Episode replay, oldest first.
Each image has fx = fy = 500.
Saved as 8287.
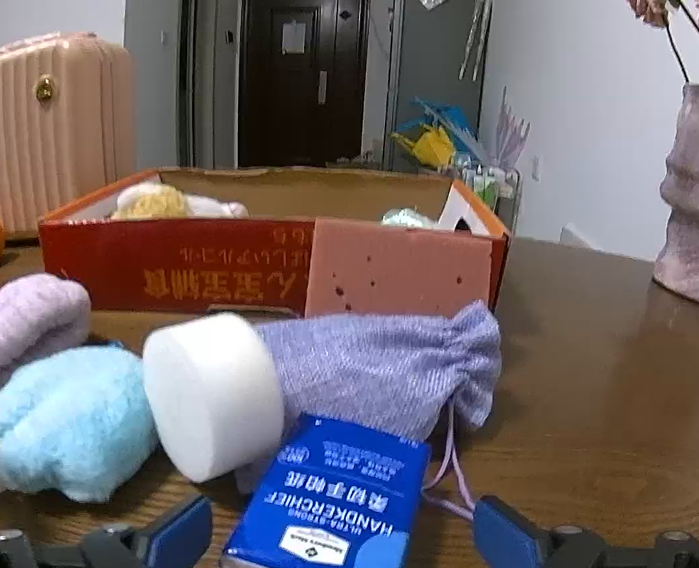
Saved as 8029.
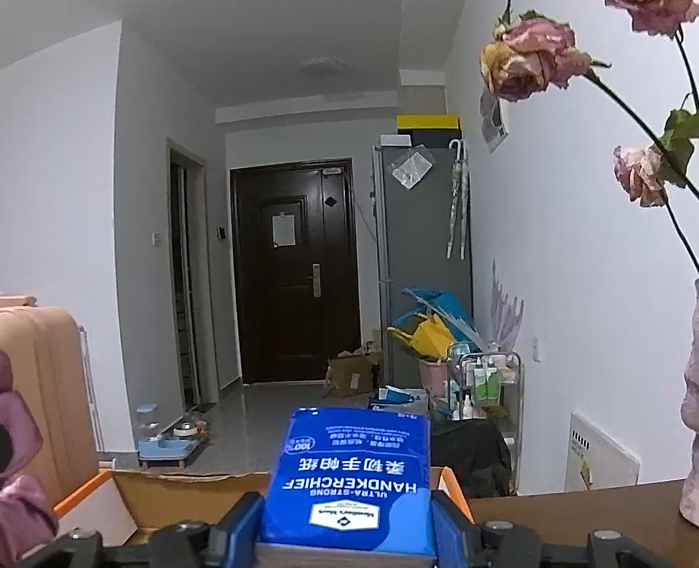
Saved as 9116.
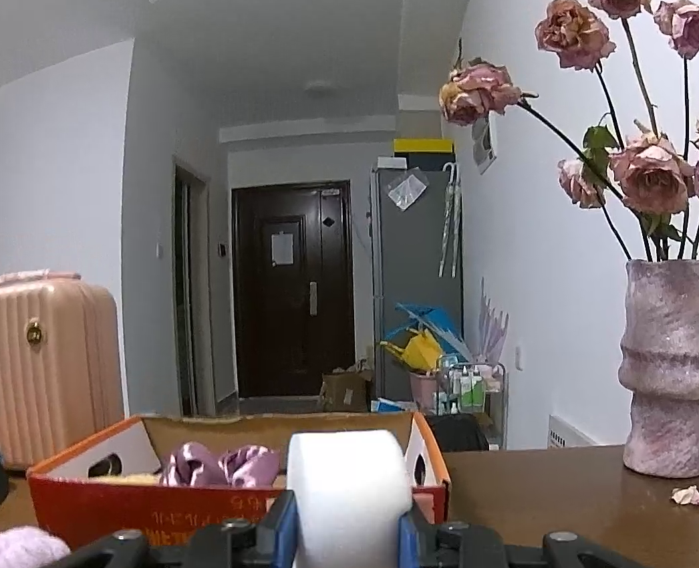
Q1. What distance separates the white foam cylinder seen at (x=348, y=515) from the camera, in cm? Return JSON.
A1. {"answer_cm": 11.0}

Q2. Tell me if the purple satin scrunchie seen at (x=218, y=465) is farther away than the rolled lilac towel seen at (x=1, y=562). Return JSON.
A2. {"answer": true}

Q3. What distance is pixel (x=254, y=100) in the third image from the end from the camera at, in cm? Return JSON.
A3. {"answer_cm": 450.7}

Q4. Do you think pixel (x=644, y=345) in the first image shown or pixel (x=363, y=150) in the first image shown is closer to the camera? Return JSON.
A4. {"answer": "pixel (x=644, y=345) in the first image shown"}

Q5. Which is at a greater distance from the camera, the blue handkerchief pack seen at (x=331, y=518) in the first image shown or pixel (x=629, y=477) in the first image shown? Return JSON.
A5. {"answer": "pixel (x=629, y=477) in the first image shown"}

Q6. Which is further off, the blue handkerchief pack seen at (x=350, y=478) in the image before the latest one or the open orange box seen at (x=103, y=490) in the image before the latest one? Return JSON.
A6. {"answer": "open orange box"}

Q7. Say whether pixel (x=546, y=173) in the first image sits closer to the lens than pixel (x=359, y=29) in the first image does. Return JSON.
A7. {"answer": true}

